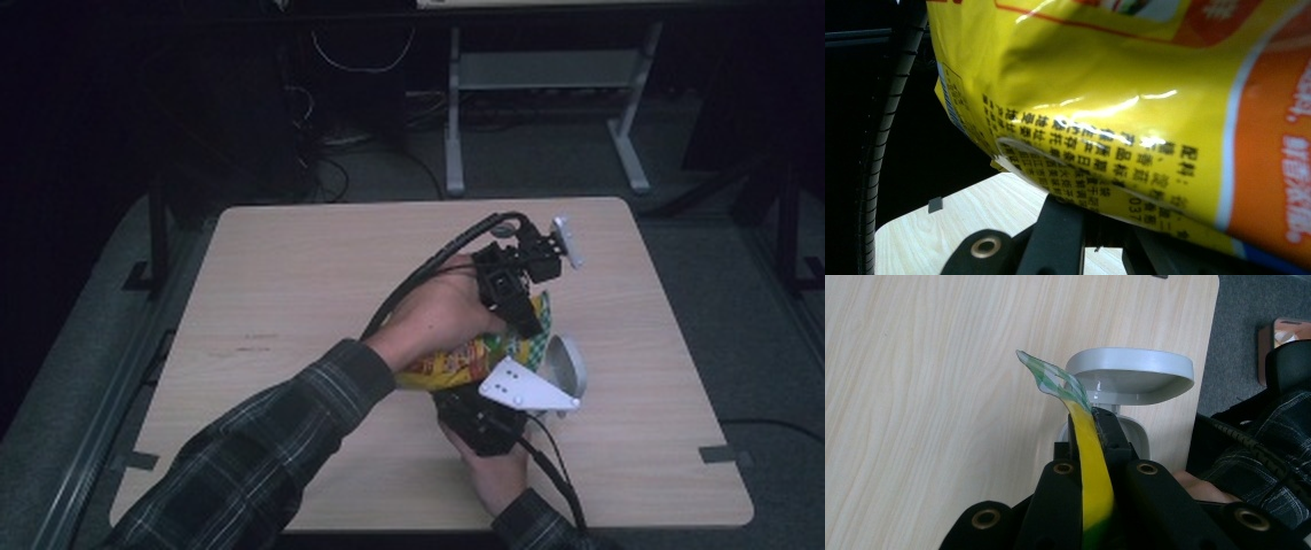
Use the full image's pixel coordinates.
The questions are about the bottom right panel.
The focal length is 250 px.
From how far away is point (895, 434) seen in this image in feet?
0.916

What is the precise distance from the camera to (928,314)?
0.295 m

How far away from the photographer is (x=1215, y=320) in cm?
101.1

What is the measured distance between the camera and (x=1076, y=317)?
311 millimetres

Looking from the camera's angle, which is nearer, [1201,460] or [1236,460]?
[1236,460]

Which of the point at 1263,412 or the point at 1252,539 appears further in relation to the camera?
the point at 1263,412

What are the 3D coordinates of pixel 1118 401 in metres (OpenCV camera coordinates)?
(0.040, -0.009, 0.196)

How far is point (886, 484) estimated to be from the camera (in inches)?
10.76

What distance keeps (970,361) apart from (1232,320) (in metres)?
1.121

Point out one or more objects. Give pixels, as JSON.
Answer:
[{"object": "grey bowl", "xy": [1131, 375]}]

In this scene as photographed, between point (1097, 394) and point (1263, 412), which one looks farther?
point (1263, 412)

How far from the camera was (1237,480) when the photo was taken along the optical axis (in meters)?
0.253

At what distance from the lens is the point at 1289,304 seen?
3.436ft

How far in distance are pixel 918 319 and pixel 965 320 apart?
5.5 cm

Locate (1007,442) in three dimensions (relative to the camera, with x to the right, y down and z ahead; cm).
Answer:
(-7.0, 3.5, 28.9)

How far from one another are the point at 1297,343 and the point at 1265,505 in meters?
0.218

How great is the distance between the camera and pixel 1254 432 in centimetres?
28.5

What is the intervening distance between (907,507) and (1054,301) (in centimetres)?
29.3
